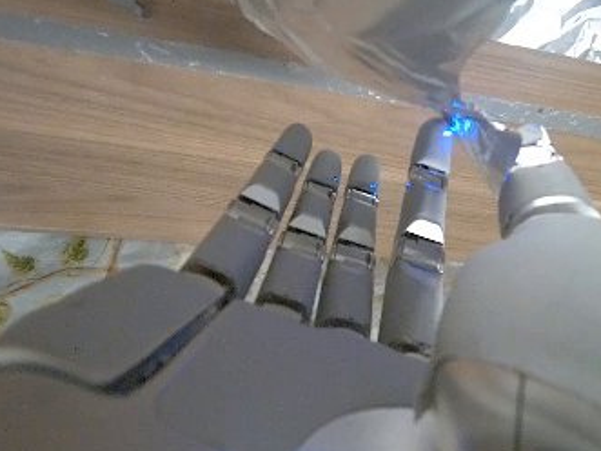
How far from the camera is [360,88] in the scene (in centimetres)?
26.7

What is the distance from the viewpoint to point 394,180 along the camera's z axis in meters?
0.357

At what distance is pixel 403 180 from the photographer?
35.6cm

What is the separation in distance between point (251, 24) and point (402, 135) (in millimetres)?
130

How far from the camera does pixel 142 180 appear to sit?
382 millimetres

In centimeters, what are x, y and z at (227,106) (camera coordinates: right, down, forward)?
(-4.6, -7.5, 29.4)

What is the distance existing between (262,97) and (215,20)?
0.057 meters

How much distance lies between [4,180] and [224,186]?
0.177 metres

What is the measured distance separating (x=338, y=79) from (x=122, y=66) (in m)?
0.130

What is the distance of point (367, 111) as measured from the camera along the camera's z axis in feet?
0.940

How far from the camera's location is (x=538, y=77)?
0.800 feet

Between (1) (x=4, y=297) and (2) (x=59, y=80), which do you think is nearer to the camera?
(2) (x=59, y=80)

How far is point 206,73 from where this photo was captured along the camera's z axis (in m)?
0.270

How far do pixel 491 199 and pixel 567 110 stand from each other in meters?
0.121

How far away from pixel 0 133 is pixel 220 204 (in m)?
0.160

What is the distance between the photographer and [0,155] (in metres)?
0.362

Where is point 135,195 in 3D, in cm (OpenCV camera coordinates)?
(-14.4, -2.5, 40.5)

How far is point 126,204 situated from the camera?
42.0 cm

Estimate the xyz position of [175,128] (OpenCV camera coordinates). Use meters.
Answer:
(-0.086, -0.065, 0.317)
